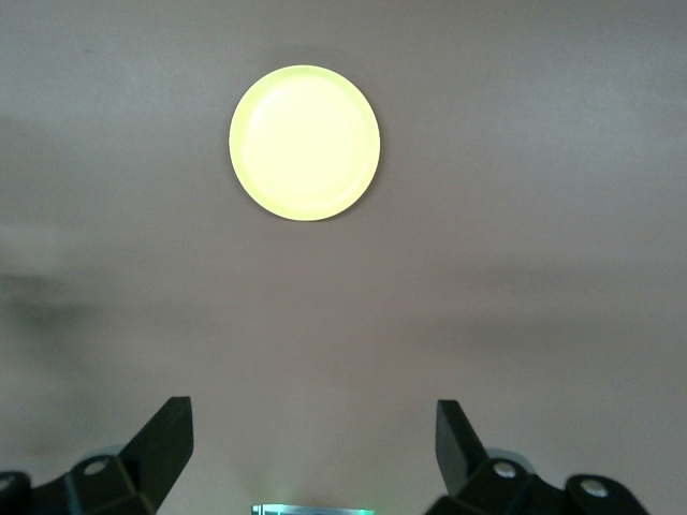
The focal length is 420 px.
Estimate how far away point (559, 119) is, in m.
0.514
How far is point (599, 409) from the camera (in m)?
0.598
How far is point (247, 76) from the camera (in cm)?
51.2
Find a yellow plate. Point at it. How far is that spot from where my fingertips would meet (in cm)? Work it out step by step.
Where the fingertips would meet: at (318, 410), depth: about 16.4 cm
Yellow plate: at (304, 133), depth: about 51.9 cm
Ahead = object depth - fingertip depth = 51.9 - 16.4 = 35.5 cm
Right of the fingertips: about -4.2 cm
Down from the fingertips: about -21.7 cm
Straight-line distance = sqrt(ahead^2 + right^2 + down^2) = sqrt(35.5^2 + (-4.2)^2 + (-21.7)^2) = 41.8 cm
